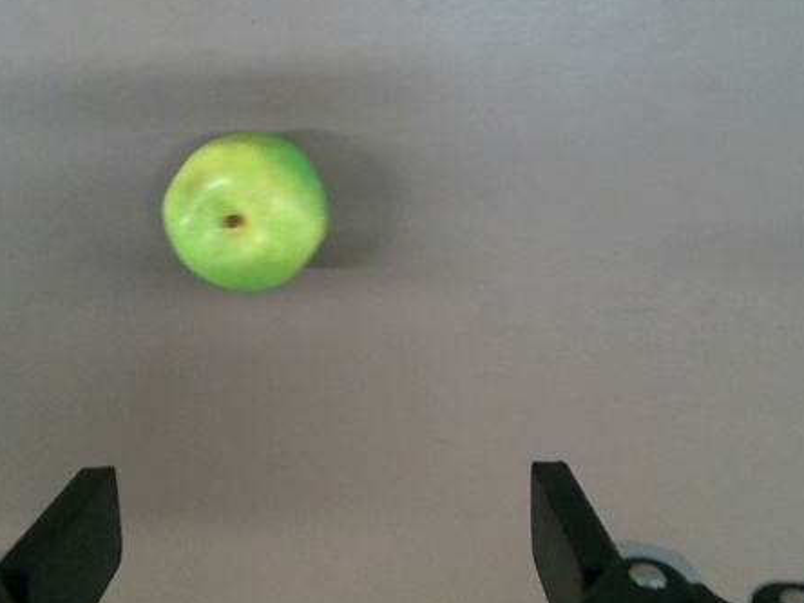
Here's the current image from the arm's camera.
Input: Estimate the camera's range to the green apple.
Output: 34.1 cm
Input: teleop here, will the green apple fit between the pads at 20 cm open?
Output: yes
